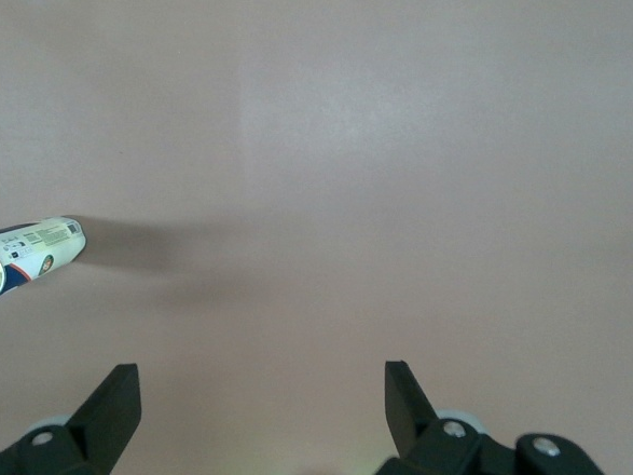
the can at pixel (1, 261) sideways distance from gripper = Left: 29.5cm
TCP to the can at pixel (1, 261) along tool axis = 28.0cm
